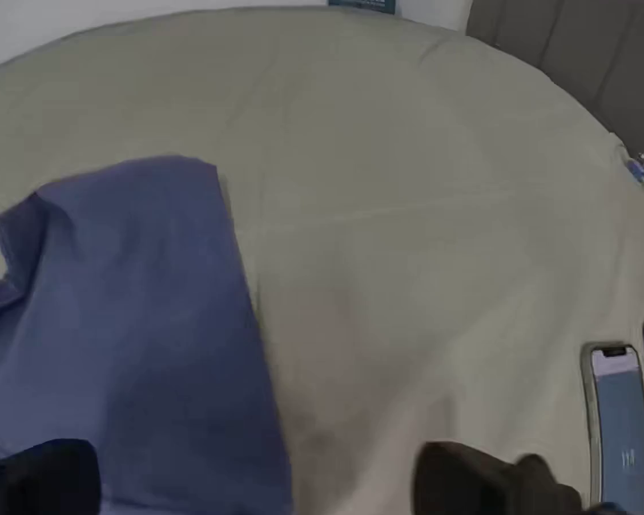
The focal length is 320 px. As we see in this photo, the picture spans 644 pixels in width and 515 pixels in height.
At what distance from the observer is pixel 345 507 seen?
0.322 feet

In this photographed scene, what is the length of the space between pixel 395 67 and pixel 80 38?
48.9 centimetres

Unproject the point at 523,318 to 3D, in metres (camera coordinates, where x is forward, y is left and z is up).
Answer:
(0.158, -0.113, -0.030)

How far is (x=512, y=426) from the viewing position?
0.126m

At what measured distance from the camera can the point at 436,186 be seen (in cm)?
20.2

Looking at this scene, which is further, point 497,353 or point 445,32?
point 445,32

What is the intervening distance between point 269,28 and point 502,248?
0.381 meters

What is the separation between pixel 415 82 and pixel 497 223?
18.2 centimetres

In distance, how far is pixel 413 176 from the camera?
0.203 metres

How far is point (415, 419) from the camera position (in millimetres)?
122

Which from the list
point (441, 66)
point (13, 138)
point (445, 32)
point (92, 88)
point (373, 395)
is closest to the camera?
point (373, 395)

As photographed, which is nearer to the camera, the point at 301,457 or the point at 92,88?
the point at 301,457

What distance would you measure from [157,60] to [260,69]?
121 mm

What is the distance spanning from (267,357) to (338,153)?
13.7cm

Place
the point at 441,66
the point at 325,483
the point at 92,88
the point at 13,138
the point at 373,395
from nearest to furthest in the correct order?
the point at 325,483, the point at 373,395, the point at 13,138, the point at 92,88, the point at 441,66

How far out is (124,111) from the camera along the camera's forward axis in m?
0.214

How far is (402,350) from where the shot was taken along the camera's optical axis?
0.450 feet

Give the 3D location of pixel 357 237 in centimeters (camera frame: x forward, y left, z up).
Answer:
(16.8, -1.9, 1.0)

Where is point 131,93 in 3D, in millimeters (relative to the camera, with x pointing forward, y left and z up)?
(230, 159, 151)

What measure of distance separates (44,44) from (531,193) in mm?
752

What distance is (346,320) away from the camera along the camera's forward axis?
0.141m

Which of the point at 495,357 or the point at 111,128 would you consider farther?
the point at 111,128

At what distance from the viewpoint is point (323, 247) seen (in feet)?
0.528
